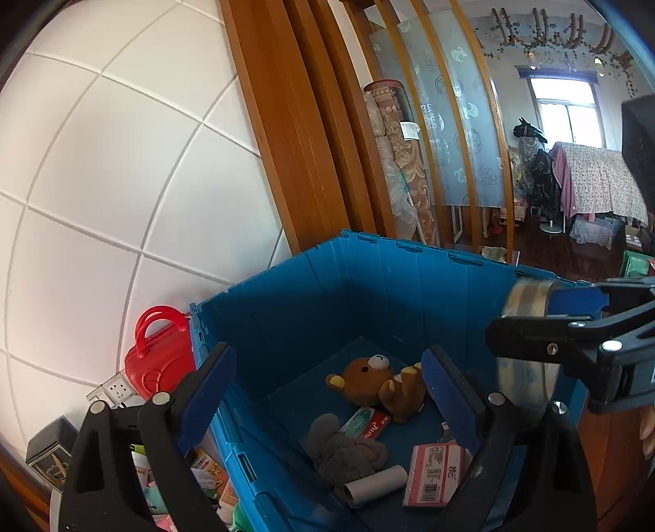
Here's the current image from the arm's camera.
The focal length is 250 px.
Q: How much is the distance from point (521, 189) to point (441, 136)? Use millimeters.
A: ~2690 millimeters
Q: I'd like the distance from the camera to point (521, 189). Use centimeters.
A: ~265.0 centimeters
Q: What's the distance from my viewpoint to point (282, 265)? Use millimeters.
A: ~556 millimeters
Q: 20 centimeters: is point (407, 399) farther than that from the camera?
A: yes
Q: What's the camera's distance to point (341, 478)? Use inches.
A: ~12.4 inches
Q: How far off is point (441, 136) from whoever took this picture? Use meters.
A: ~1.132 meters
